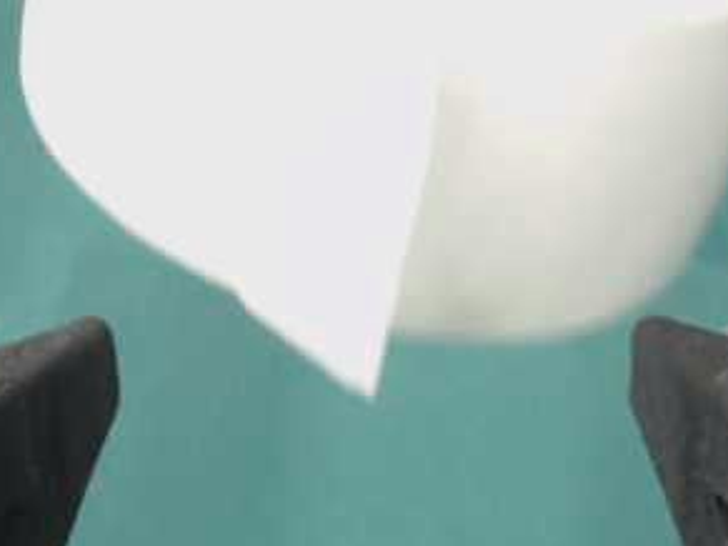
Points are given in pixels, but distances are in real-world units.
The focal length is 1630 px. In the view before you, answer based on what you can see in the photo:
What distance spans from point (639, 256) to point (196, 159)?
1.90 inches

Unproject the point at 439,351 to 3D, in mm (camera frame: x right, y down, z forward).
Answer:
(18, 19, 389)

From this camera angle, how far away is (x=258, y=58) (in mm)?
147

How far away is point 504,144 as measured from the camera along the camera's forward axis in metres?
0.151

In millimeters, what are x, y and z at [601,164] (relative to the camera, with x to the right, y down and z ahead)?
(23, -10, 156)

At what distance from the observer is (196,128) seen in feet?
0.508

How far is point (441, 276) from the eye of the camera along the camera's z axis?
163mm

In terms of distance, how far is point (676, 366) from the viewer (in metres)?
0.142

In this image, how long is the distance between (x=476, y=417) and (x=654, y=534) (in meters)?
0.049

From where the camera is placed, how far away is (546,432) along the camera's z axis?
14.81 inches

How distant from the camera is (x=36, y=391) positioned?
0.131 m

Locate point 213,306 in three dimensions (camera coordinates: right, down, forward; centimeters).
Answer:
(-3.6, 0.8, 38.9)

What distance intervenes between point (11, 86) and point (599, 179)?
0.301 meters

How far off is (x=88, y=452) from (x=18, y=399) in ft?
0.083

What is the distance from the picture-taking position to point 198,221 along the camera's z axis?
0.161m

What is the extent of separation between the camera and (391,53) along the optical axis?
0.142m

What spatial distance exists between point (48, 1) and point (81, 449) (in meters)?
0.046

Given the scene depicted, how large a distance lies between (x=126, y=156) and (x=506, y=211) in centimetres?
3.8
